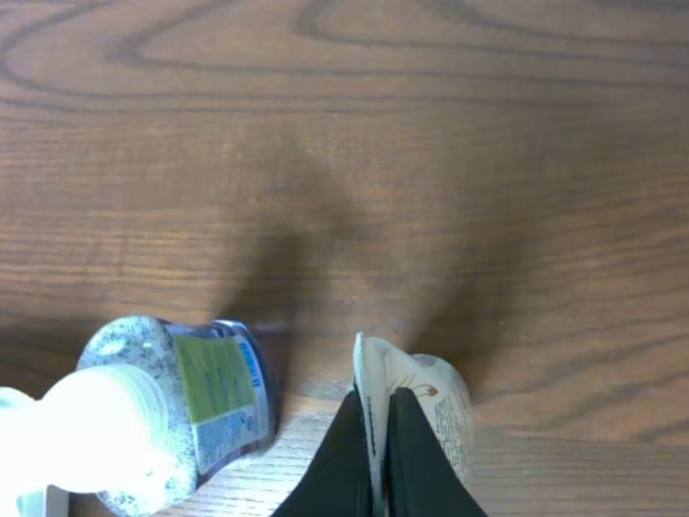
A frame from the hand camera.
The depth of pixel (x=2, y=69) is 371 mm.
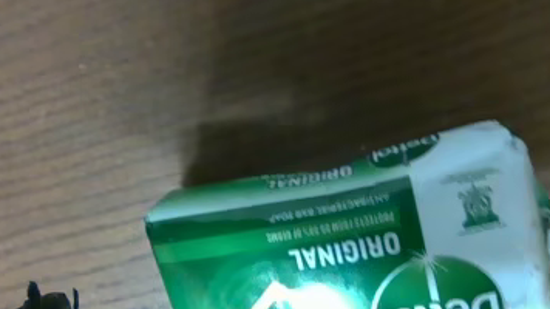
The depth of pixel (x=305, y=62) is 130 mm.
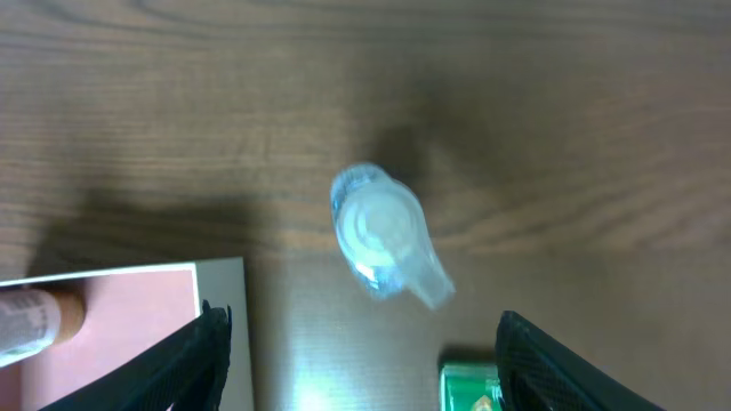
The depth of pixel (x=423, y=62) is 337 mm.
